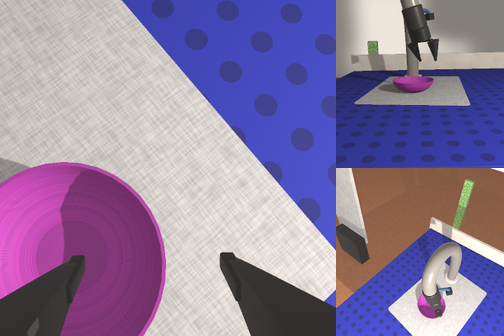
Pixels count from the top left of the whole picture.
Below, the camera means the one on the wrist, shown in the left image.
finger-to-bowl at pixel (55, 231) gap (mm):
141
